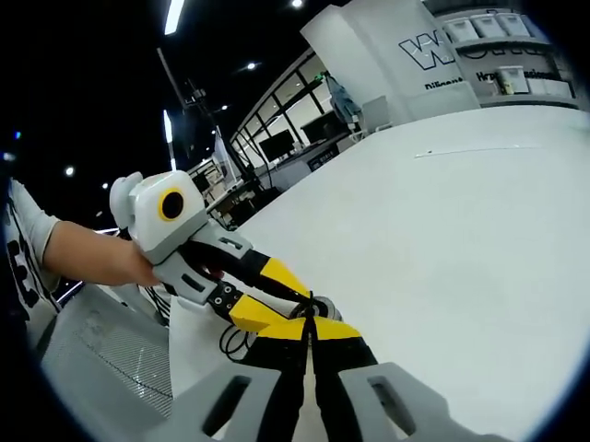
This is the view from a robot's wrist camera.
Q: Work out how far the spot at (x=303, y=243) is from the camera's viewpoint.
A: The camera is 11.4 inches from the spot at (x=303, y=243).
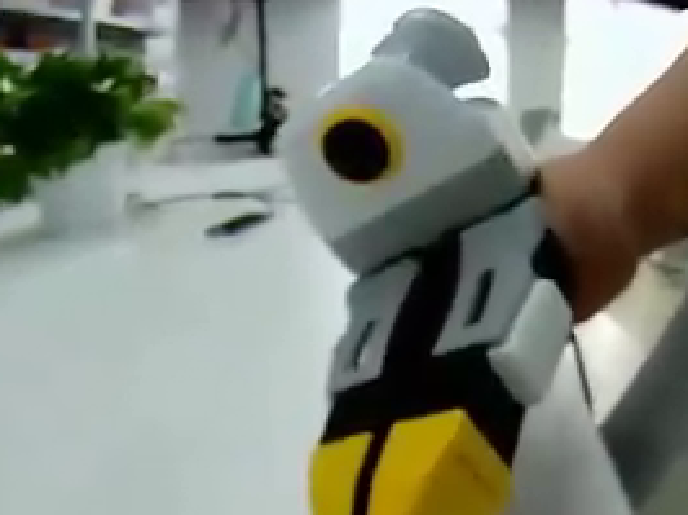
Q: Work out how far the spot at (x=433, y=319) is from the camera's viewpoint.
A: The camera is 7.0 inches from the spot at (x=433, y=319).
